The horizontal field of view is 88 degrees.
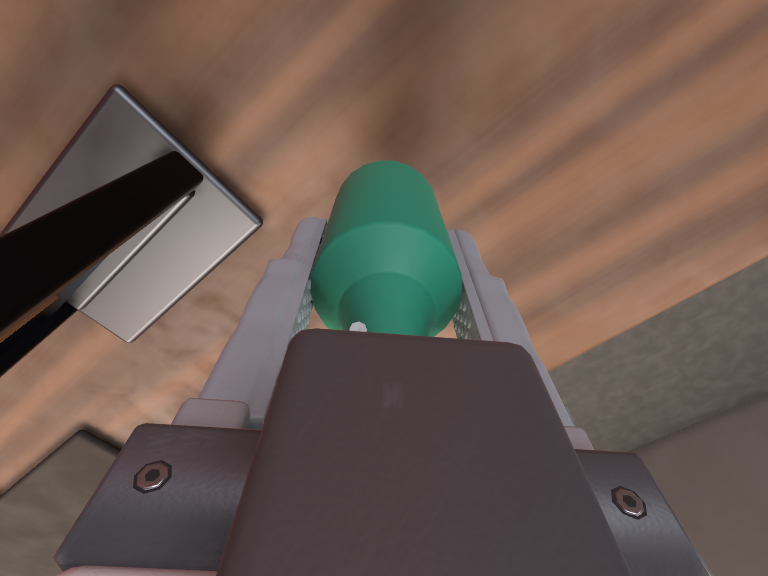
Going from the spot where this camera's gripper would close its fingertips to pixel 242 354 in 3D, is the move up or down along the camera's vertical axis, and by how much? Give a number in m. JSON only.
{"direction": "down", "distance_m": 0.034}

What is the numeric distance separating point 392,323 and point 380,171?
0.274 feet

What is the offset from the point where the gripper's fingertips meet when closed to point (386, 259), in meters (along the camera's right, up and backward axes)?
(0.000, -0.011, 0.058)

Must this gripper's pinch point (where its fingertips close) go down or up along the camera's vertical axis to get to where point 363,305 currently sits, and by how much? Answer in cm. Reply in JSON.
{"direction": "down", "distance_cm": 2.4}

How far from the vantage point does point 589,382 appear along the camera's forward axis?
1.367m

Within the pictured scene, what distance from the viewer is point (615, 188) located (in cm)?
22.6

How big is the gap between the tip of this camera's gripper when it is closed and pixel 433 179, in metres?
0.074

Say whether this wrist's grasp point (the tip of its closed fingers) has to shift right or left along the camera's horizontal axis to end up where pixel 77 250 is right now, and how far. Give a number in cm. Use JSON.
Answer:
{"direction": "left", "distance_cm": 9.8}

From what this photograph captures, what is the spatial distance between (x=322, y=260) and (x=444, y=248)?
36mm

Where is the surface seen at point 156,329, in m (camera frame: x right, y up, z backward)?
(-0.158, -0.029, -0.278)

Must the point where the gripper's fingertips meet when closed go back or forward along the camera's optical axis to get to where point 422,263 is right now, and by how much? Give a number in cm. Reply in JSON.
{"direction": "back", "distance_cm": 5.6}

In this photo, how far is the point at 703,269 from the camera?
0.252 meters

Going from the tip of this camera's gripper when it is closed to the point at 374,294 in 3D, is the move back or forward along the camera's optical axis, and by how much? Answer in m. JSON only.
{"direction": "back", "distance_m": 0.064}

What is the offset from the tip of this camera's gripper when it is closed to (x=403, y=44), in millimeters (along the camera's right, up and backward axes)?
(9, 96, -22)

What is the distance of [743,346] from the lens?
1284 mm

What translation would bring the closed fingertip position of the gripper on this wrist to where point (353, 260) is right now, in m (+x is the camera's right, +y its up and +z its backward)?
(-0.009, -0.012, 0.056)

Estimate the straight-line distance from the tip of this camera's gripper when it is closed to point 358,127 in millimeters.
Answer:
78

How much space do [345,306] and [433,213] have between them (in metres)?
0.049

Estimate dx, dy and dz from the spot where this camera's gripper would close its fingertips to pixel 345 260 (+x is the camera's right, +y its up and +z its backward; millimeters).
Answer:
(-11, -11, 55)

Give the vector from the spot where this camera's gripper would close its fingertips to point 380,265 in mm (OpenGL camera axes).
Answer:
(-1, -13, 59)
